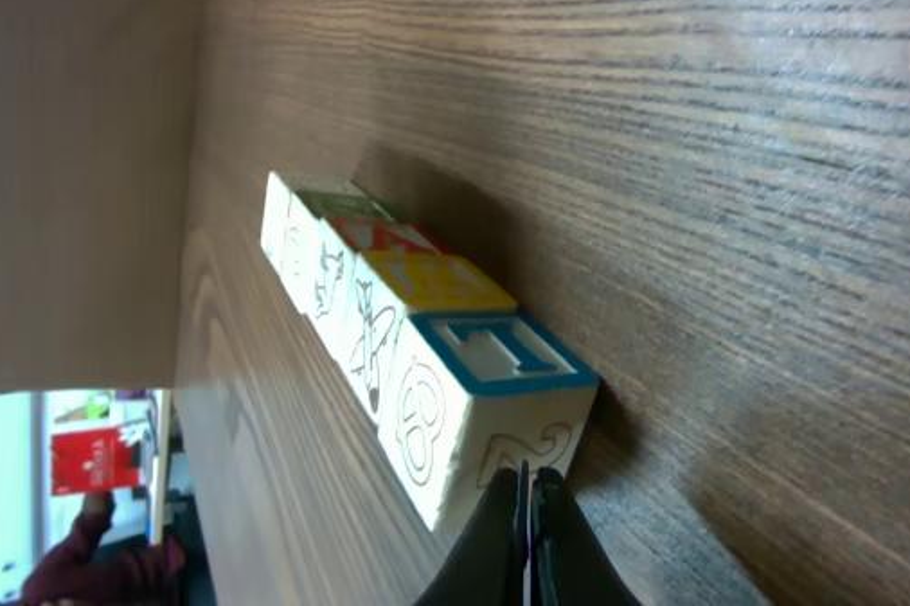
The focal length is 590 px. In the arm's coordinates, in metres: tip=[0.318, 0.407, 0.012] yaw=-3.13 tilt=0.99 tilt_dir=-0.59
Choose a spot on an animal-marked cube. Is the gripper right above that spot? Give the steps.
Animal-marked cube: at (491, 389)
Going straight down, the gripper lands at: (624, 473)
Gap right in the picture: about -0.006 m
Gap up in the picture: about 0.016 m
Picture right, in the arm's axes = (cos(yaw), sin(yaw)) = (cos(-3.13), sin(-3.13)) = (-1.000, -0.012)
Picture up, in the arm's axes = (-sin(yaw), cos(yaw)) = (0.012, -1.000)
Move = gap right * picture right + gap up * picture up = -0.006 * (-1.000, -0.012) + 0.016 * (0.012, -1.000) = (0.006, -0.016) m
Target = tip + move = (0.318, 0.407) + (0.006, -0.016) = (0.324, 0.391) m
Distance to move = sqrt(0.006^2 + (-0.016)^2) = 0.017 m
Lined up (within 0.02 m)? 0.017 < 0.02, so yes
